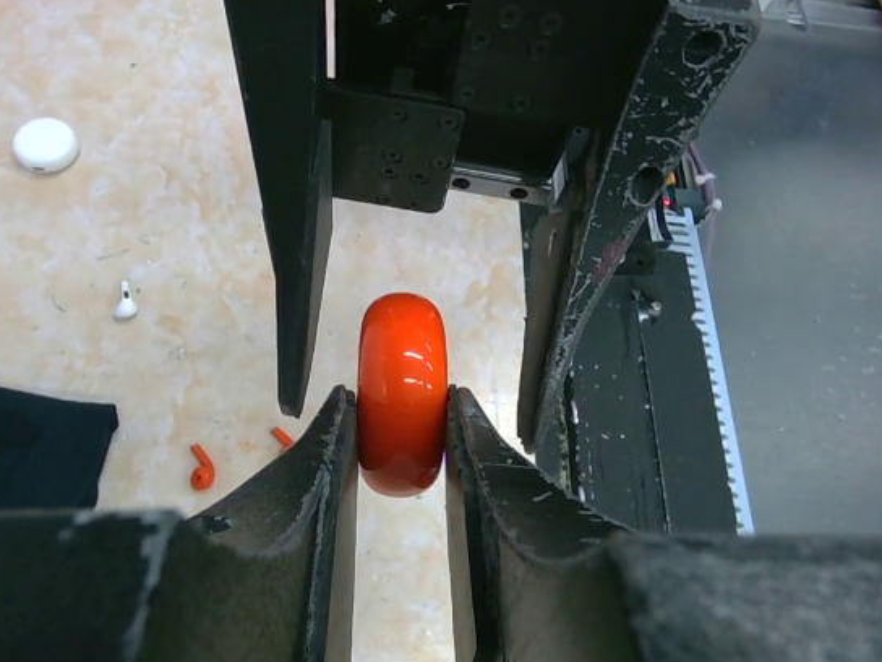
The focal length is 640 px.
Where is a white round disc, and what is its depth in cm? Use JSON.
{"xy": [46, 145], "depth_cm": 51.1}
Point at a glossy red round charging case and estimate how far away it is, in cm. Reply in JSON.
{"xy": [402, 396], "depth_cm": 13.2}
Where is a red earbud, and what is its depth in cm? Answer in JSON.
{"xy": [203, 466], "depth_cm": 42.7}
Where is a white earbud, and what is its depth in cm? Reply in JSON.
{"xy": [125, 302], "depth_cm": 47.0}
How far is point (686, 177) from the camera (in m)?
0.59
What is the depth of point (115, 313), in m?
0.47
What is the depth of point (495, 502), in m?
0.08
